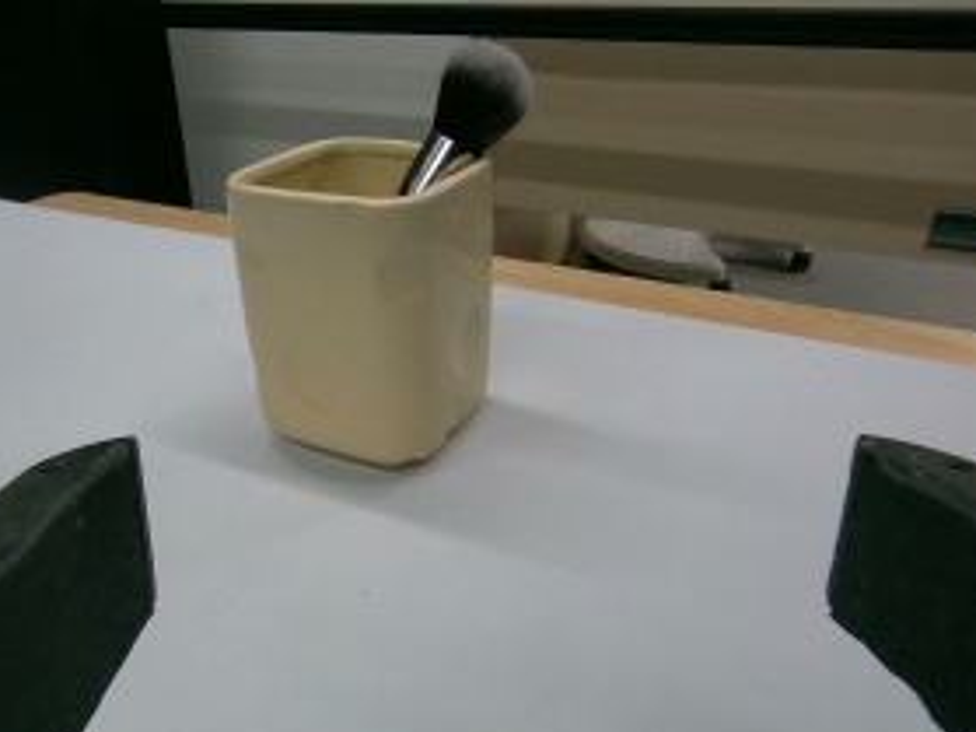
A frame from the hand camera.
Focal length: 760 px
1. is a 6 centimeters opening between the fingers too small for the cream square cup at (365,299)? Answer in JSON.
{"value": true}
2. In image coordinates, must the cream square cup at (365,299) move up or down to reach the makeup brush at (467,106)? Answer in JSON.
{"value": "up"}
